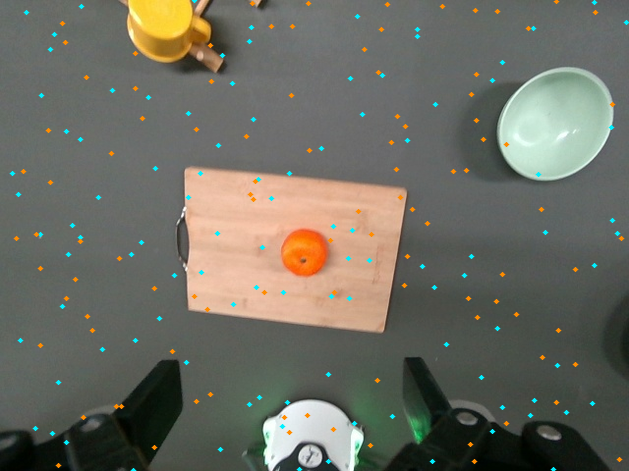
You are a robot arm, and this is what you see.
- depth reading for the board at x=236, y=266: 611 millimeters.
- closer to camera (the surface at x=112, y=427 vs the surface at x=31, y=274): The surface at x=112, y=427.
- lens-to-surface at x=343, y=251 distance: 589 millimeters.
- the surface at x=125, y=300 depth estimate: 657 millimeters.
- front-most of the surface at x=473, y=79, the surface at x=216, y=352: The surface at x=473, y=79.
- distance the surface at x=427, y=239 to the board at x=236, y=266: 303 millimeters.
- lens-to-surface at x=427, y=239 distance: 585 millimeters.
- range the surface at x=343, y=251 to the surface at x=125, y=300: 390 millimeters.
